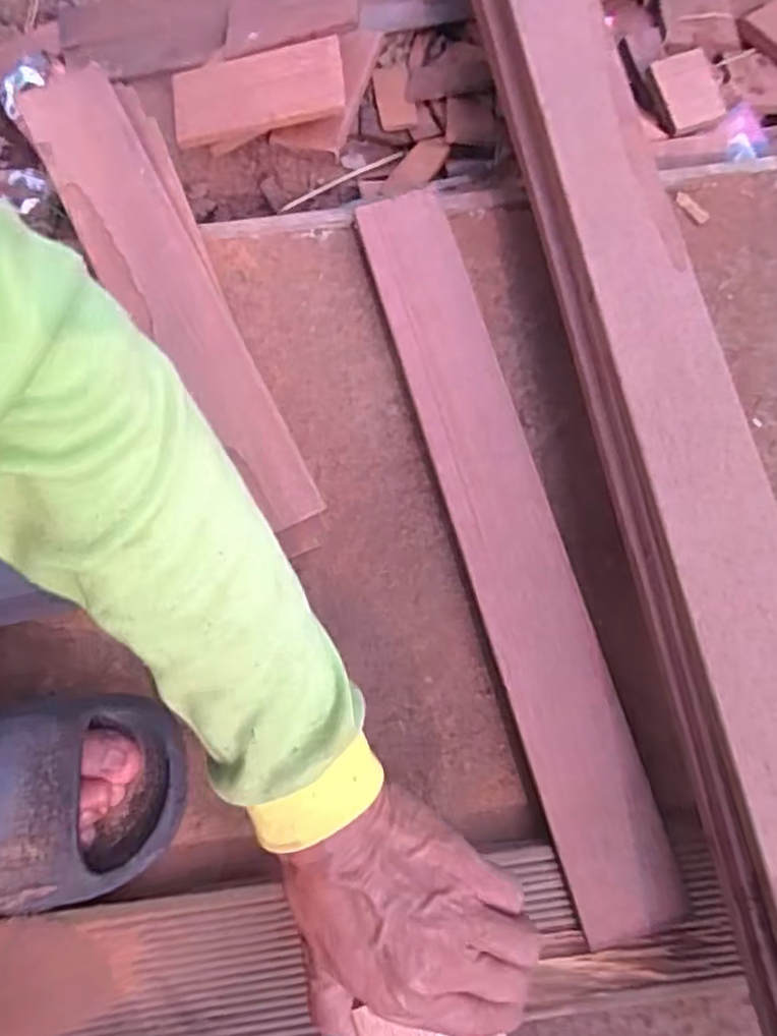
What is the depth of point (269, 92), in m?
0.55
